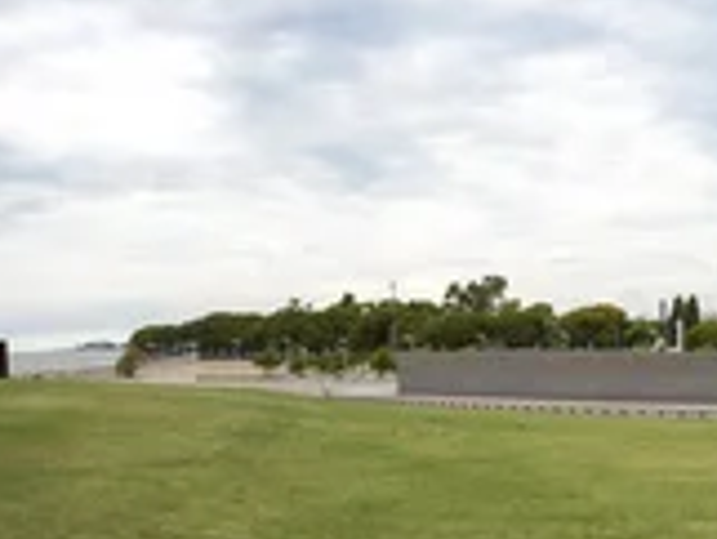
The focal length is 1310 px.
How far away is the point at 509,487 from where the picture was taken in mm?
13713

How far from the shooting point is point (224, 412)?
19745mm

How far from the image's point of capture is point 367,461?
1534 cm

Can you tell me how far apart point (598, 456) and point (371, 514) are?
6736mm

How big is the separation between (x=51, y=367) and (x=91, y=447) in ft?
129

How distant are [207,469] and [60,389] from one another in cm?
775

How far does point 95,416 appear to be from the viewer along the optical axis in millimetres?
17167

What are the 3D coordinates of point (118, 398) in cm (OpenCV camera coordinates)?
(-319, 185, 1993)

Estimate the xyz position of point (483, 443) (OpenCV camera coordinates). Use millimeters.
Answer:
(1744, 2425, 18412)

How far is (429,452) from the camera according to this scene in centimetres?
1663

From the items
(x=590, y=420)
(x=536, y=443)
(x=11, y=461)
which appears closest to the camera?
(x=11, y=461)

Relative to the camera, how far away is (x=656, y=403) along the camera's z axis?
3656 centimetres

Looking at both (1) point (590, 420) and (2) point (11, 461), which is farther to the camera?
(1) point (590, 420)

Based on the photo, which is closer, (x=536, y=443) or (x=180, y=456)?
(x=180, y=456)

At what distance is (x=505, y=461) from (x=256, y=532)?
6.14m

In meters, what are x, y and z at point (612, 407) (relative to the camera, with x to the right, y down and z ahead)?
(6.63, 3.66, 34.19)

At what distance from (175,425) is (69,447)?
280 cm

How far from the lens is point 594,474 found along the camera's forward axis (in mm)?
15320

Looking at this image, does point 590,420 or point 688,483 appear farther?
point 590,420

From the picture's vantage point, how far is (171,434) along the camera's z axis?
16.3 meters

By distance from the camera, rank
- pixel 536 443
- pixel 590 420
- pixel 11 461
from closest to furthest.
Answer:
pixel 11 461, pixel 536 443, pixel 590 420

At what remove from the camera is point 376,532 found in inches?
429

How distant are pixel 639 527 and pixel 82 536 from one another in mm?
4467
